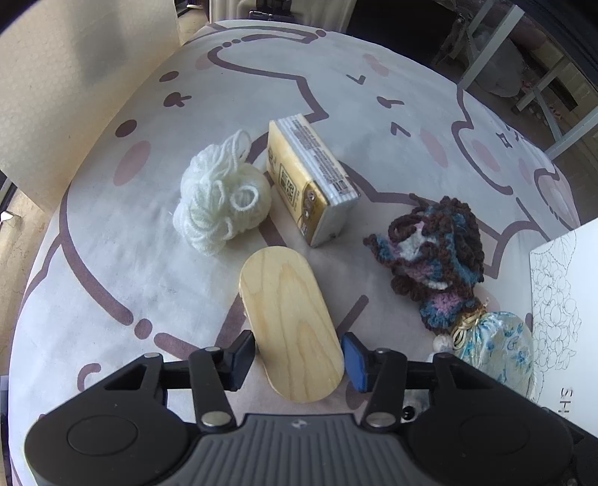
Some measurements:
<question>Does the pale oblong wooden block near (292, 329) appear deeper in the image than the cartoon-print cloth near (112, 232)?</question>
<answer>no</answer>
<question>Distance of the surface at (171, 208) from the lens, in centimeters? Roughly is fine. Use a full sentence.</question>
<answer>The range from the camera to the surface at (171, 208) is 18 centimeters.</answer>
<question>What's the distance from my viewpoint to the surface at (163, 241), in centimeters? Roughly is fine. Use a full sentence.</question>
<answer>Seen from the camera, the surface at (163, 241) lies at a depth of 18 centimeters.</answer>
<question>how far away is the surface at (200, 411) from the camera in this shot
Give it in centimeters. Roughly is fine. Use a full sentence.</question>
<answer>The distance between the lens and the surface at (200, 411) is 6 centimeters.</answer>
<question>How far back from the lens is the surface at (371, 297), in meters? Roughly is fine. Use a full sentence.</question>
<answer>In camera coordinates, the surface at (371, 297) has a depth of 0.19 meters.</answer>
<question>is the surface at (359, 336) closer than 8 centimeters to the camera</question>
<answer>no</answer>
